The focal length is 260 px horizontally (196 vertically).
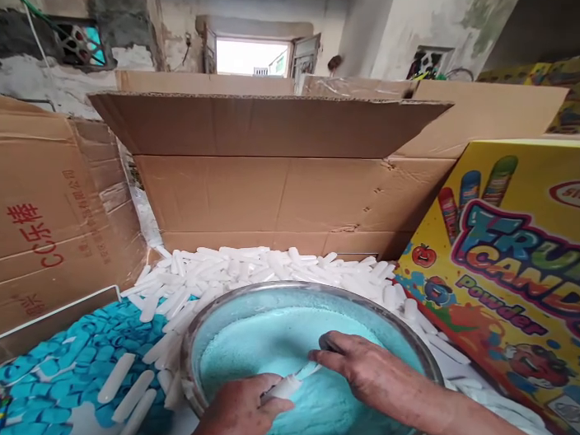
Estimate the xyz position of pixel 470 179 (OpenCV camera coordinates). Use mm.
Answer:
(324, -85, 557)

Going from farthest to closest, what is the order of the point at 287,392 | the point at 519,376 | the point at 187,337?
the point at 519,376 → the point at 187,337 → the point at 287,392

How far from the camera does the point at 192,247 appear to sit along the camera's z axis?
643 millimetres

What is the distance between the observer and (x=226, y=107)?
1.222 ft

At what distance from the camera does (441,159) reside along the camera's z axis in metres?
0.59

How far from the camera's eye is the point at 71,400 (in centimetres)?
29.4

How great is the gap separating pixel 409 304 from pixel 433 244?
0.20 m

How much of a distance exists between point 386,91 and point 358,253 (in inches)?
19.23

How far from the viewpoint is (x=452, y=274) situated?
1.844 feet

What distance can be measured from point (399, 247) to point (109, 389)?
0.78m

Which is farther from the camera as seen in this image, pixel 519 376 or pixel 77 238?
pixel 519 376

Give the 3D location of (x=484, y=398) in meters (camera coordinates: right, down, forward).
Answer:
(0.295, 0.370, 0.399)

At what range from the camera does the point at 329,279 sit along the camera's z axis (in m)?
0.63

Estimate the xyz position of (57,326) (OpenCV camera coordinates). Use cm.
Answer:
(-42.8, 26.4, 38.2)

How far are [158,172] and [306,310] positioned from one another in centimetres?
46.7

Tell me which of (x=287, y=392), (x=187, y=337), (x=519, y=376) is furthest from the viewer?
(x=519, y=376)

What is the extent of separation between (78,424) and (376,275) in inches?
27.68

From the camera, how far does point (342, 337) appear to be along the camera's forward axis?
277 mm

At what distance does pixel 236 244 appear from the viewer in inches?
26.44

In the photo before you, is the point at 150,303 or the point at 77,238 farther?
the point at 150,303

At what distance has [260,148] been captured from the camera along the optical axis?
474 mm

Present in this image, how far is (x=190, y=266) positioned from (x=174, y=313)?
15.2 cm

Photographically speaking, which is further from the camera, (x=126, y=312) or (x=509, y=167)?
(x=509, y=167)
